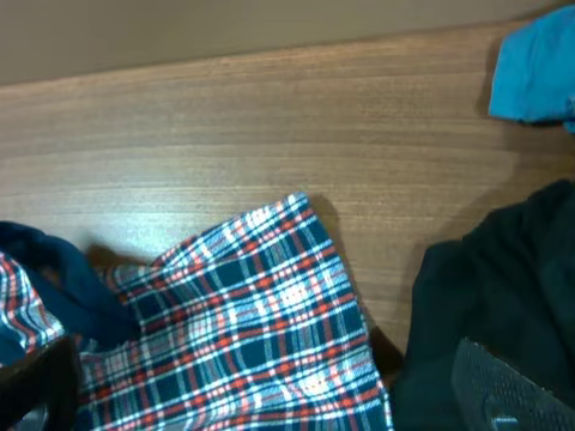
measured depth of the spot at pixel x=524, y=383 = 2.8 in
depth to the spot at pixel x=268, y=292 = 12.6 in
the spot at pixel x=524, y=383–the spot at pixel x=268, y=292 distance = 10.2 in
